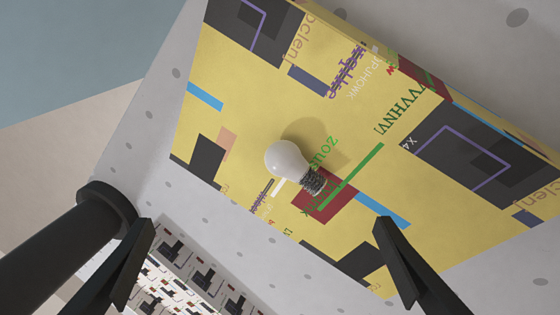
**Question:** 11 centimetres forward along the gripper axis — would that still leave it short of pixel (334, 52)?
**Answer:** No

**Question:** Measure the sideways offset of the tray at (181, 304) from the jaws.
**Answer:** Left 14.1 centimetres

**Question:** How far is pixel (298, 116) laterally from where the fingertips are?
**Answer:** Right 2.0 centimetres

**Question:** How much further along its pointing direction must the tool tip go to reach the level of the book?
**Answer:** About 4.2 centimetres

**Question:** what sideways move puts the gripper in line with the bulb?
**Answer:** Right 1.7 centimetres

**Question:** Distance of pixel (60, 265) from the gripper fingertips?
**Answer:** About 27.5 centimetres

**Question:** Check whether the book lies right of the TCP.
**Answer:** Yes

